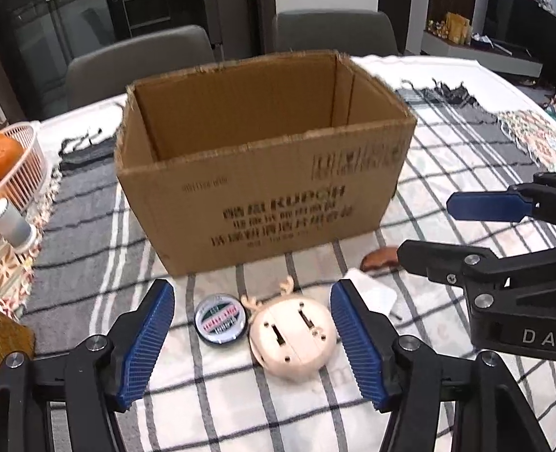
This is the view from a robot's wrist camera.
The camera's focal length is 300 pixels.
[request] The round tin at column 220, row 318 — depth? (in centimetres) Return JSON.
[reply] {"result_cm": 25.1}
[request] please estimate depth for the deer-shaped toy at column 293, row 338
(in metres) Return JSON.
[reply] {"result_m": 0.226}
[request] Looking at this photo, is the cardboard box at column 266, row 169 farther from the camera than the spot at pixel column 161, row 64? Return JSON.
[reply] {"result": false}
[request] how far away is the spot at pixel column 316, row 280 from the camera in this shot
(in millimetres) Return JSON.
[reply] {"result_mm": 295}
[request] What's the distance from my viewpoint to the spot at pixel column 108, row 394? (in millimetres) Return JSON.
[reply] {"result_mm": 61}
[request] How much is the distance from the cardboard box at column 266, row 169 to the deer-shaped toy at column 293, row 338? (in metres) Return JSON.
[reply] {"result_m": 0.131}
